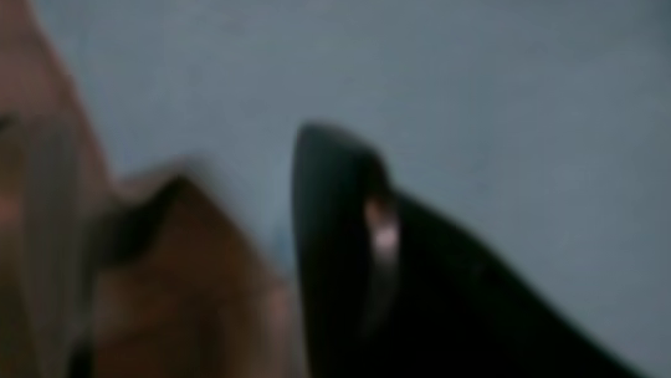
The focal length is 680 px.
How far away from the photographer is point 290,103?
0.473 feet

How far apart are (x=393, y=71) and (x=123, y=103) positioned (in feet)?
0.18

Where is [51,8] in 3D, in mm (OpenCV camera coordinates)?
(-61, -39, 138)

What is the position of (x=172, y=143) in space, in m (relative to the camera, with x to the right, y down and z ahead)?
(-0.035, -0.010, 0.141)

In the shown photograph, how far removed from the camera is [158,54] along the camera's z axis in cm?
14.1

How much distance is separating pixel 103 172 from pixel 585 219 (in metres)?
0.10

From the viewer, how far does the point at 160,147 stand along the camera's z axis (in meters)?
0.14

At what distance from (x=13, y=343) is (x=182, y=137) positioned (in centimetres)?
7.0

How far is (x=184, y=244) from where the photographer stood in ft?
0.43

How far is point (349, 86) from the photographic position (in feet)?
0.48

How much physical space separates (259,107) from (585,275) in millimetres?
74

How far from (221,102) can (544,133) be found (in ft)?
0.21

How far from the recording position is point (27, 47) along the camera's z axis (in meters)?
0.13

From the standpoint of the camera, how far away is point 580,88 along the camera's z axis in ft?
0.49

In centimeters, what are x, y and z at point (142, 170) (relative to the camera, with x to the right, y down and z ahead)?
(-4.1, -0.4, 13.8)

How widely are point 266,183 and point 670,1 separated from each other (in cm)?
8.6

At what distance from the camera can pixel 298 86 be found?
0.14 metres

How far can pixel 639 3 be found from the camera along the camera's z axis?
152 mm
